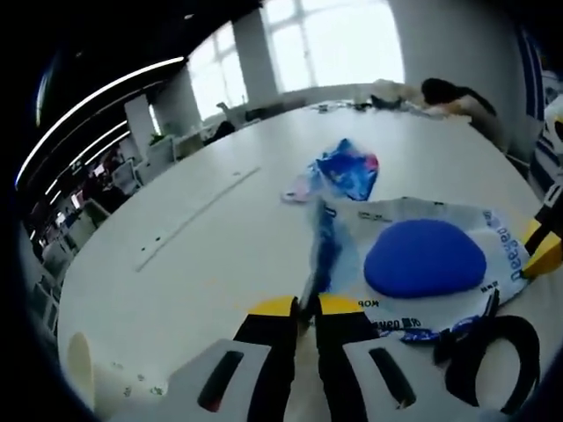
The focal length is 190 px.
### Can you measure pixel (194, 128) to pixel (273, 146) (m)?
3.169

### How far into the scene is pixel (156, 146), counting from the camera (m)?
1.477

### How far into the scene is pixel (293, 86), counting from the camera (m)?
2.114

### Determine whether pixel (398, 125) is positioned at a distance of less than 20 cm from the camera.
No

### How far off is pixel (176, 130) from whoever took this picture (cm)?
389.3

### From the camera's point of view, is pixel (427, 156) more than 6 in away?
Yes

